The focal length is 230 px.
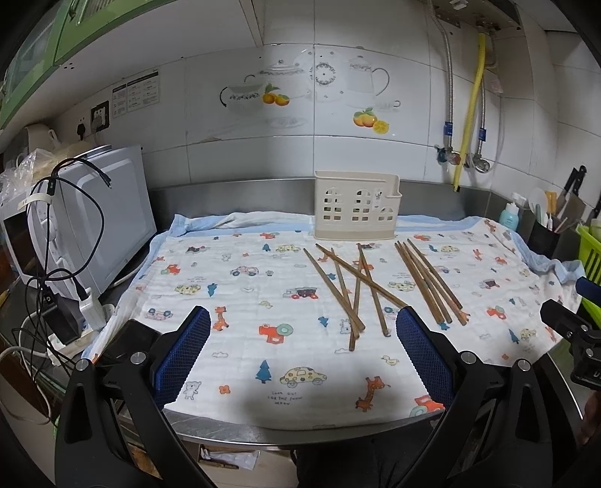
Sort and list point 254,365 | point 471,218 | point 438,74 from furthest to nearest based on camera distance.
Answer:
point 471,218, point 438,74, point 254,365

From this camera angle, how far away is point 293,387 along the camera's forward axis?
219 millimetres

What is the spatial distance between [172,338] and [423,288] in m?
0.383

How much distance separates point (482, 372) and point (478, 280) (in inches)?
17.22

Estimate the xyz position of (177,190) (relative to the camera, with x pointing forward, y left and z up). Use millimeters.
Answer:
(540, 333, 138)

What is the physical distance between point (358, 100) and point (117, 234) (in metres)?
0.642

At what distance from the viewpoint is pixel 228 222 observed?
0.568 meters

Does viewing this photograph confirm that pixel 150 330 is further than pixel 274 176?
No

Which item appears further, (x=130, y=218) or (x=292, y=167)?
(x=292, y=167)

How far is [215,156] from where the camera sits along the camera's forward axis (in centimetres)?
53.6

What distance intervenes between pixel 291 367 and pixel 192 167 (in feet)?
1.761

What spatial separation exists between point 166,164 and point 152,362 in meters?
0.621

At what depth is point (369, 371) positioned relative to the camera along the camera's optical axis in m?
0.235

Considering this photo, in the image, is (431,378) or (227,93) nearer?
(431,378)

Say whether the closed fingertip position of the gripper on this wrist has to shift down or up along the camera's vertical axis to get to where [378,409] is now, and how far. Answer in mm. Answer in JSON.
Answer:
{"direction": "down", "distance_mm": 142}

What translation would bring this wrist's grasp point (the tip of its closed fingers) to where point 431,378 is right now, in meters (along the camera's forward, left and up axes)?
(-0.063, -0.050, -0.018)

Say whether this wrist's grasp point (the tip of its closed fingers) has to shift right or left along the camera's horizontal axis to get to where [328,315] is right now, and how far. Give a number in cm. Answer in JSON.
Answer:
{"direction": "right", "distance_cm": 3.7}

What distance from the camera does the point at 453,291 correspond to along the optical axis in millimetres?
350

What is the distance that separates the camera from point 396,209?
0.491 meters

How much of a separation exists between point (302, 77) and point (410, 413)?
0.657m

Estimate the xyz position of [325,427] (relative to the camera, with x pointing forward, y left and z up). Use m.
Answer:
(0.176, -0.022, -0.185)

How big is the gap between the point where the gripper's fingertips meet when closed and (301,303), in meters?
0.218

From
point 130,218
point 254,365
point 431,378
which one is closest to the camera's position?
point 431,378

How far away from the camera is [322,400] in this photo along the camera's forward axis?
20.5 centimetres

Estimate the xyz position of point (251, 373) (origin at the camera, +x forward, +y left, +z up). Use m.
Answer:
(0.233, 0.060, -0.152)

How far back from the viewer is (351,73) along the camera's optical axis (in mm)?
456

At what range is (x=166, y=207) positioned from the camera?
1.826 feet
